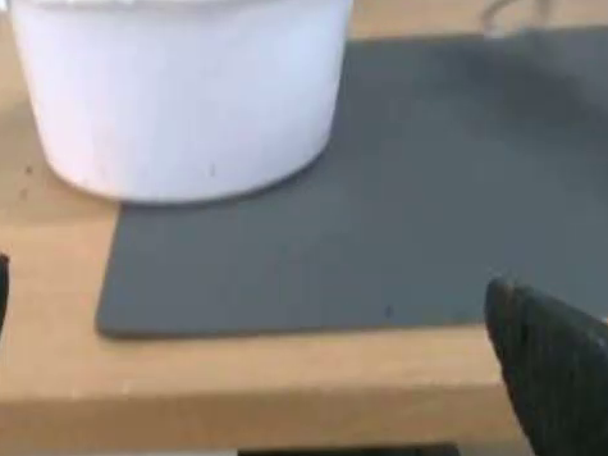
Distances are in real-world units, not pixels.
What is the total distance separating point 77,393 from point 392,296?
0.144 m

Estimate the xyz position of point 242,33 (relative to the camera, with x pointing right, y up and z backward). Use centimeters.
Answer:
(-3.1, 7.2, -31.4)

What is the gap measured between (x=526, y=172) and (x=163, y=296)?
232mm

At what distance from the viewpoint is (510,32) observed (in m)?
0.659

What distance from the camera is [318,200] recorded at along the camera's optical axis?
1.202 feet

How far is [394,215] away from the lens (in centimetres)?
35.4

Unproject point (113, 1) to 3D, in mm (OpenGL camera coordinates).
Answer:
(-90, 81, -292)

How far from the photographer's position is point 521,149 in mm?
430

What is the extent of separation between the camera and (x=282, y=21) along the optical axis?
0.326 m

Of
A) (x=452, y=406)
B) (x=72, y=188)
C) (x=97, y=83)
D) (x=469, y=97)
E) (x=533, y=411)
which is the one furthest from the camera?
(x=469, y=97)

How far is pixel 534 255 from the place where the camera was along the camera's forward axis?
0.325 m

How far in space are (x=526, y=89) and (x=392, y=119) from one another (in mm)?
123

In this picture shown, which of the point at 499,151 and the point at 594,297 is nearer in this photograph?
the point at 594,297

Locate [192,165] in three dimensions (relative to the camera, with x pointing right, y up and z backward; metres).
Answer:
(-0.061, 0.025, -0.338)

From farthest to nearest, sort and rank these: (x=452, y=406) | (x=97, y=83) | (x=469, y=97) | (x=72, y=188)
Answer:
(x=469, y=97), (x=72, y=188), (x=97, y=83), (x=452, y=406)

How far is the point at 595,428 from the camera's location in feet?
0.330

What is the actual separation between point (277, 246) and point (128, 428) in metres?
0.110

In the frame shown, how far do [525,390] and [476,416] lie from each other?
0.496ft

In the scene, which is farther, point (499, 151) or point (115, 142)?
point (499, 151)

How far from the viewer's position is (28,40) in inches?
12.82

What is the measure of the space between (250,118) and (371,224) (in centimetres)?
7.8

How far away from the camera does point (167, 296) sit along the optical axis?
28.8 cm

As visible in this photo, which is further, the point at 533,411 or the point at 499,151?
the point at 499,151
